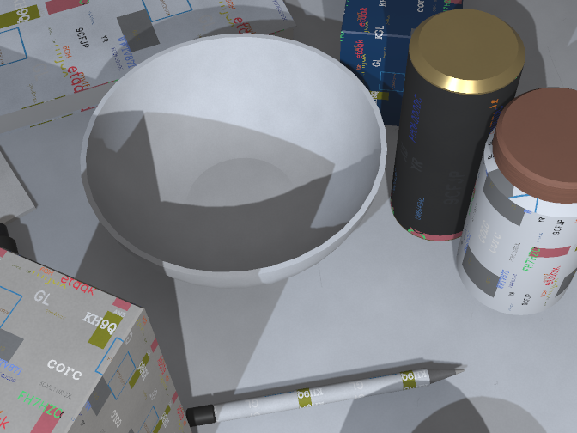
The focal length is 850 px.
Question: Which of the bowl at [233, 159] and the can at [450, 116] is at the front, depth-wise?
Answer: The can

Question: Tell me: the spot at pixel [544, 274] or the spot at pixel [330, 20], which is nearer the camera?
Answer: The spot at pixel [544, 274]

Question: Can you tell how far the jar at [540, 198] is from the camera?
Answer: Roughly 14.5 inches

